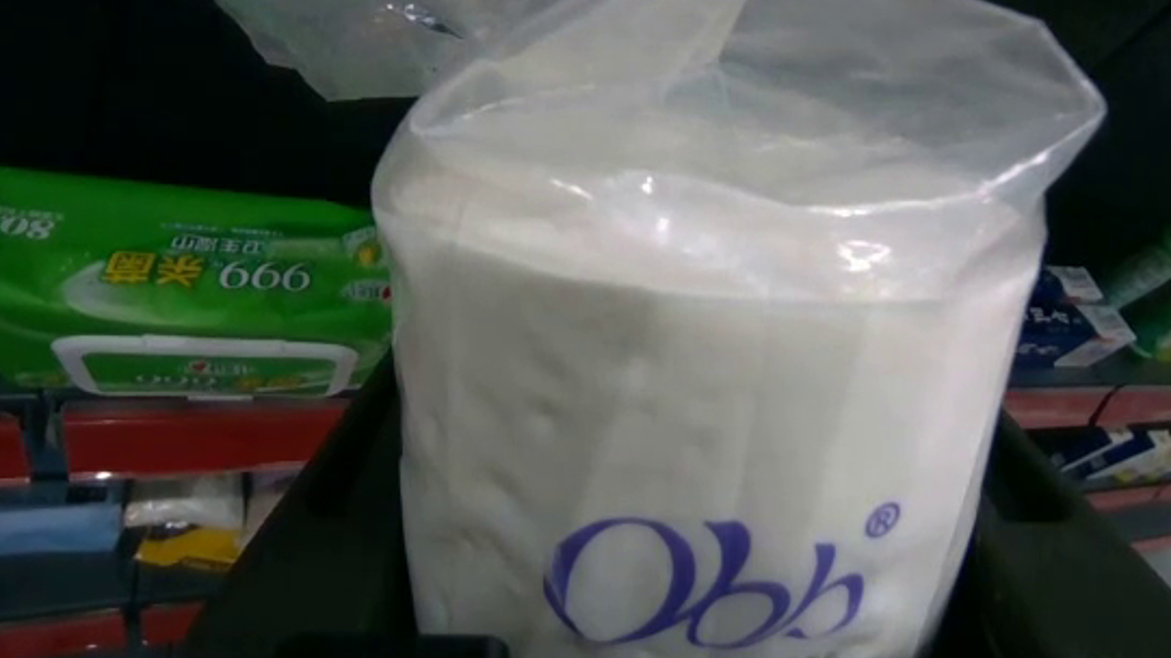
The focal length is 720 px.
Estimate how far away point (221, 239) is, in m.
0.306
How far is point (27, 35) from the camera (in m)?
0.448
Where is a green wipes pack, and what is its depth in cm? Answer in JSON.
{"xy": [130, 288], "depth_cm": 27.9}
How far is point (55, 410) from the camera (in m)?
0.341
